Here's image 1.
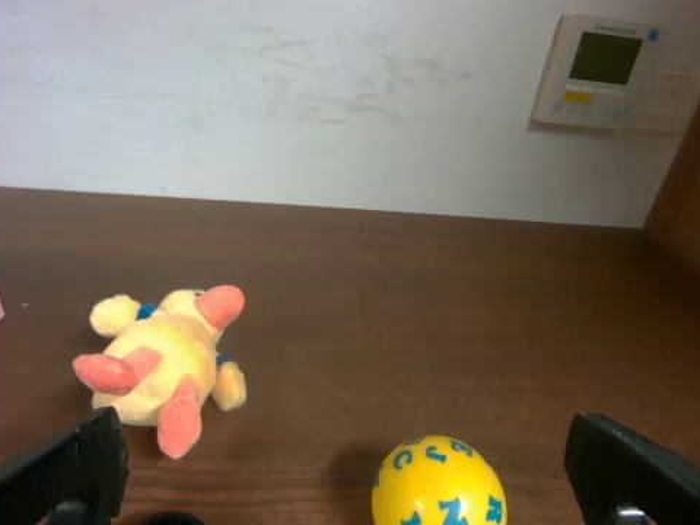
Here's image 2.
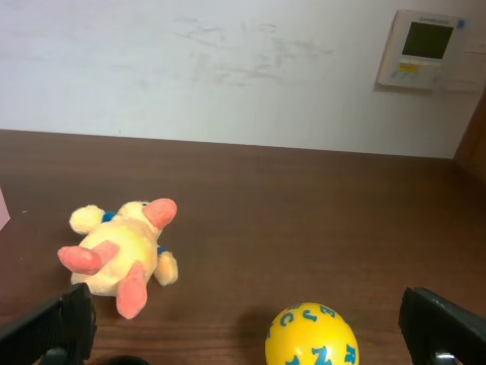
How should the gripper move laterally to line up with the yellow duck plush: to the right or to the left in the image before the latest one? left
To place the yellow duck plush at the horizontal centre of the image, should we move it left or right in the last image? right
